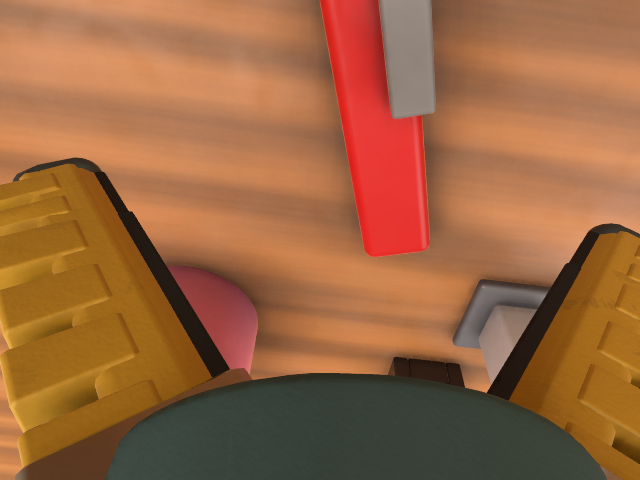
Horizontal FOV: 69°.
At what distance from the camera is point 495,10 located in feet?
0.640

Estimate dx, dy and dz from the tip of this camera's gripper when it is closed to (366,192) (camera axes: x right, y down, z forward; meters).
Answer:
(0.017, -0.023, 0.107)

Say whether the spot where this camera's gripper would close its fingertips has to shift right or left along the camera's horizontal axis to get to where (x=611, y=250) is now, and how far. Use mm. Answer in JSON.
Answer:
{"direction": "right", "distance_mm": 57}

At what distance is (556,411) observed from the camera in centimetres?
6.6

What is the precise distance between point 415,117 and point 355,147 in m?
0.029

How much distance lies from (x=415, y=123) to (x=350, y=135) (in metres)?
0.029

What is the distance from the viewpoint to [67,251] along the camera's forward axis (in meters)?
0.079

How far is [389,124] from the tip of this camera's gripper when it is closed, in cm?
10.2

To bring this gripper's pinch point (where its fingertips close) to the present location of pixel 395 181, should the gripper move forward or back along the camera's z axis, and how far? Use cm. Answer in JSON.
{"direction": "forward", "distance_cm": 10.3}

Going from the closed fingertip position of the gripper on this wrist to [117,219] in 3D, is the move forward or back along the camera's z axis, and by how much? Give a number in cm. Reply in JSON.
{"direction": "back", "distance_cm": 2.8}

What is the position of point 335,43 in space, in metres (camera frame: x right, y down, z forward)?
(0.006, -0.078, 0.184)

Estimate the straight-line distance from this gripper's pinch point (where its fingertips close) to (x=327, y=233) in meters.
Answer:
0.154

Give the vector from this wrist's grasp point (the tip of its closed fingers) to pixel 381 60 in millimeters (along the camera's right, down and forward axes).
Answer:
(19, -73, 68)

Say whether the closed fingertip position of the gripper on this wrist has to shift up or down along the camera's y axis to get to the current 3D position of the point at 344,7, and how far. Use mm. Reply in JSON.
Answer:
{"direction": "up", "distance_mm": 88}

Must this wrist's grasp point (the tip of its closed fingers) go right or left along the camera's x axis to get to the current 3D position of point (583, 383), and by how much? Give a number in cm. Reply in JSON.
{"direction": "right", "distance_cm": 3.4}

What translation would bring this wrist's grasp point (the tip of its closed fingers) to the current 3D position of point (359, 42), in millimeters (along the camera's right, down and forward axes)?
(10, -78, 64)

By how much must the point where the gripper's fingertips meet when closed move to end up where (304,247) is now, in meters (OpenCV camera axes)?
(-0.015, 0.004, 0.161)

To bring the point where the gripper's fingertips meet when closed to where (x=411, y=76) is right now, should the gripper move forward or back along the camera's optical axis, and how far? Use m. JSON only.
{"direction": "forward", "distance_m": 0.060}

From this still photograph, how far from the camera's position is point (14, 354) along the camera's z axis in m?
0.062

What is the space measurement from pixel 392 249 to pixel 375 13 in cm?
11.7
